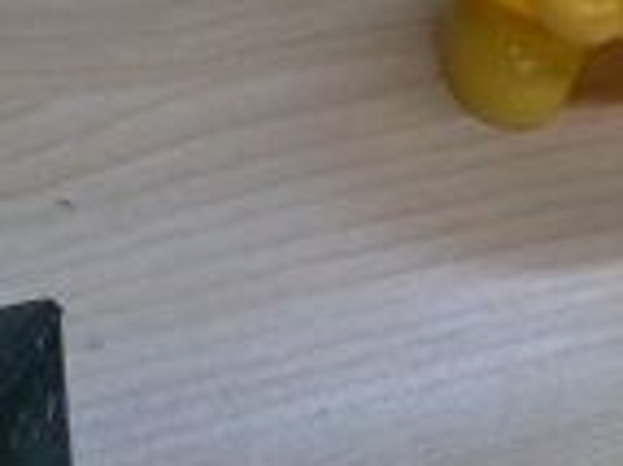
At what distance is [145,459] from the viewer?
0.152m

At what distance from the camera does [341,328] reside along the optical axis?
17.4cm

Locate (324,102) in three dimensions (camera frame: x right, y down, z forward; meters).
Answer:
(0.003, -0.028, 0.206)

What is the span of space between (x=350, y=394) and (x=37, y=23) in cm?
10.5

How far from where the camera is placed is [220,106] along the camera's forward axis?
20.0cm

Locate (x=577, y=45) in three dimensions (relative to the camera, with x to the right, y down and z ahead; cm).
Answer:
(5.5, -3.9, 20.3)

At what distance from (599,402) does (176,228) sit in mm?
85

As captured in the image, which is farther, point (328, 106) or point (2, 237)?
point (328, 106)

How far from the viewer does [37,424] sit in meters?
0.089

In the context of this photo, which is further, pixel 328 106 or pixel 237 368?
pixel 328 106

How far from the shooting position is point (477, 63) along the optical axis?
0.680ft

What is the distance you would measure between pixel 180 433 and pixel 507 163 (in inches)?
3.72

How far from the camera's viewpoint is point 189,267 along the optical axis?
17.5cm

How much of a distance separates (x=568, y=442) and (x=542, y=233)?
4.7cm

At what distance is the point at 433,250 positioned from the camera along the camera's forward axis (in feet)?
0.618

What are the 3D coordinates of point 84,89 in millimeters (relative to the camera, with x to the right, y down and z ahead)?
(-46, -29, 196)

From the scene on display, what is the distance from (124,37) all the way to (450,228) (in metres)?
0.081

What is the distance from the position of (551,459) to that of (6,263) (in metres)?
0.103

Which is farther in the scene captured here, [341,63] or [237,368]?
[341,63]

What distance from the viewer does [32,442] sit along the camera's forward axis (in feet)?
0.289

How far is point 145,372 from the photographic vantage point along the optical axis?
6.34 inches
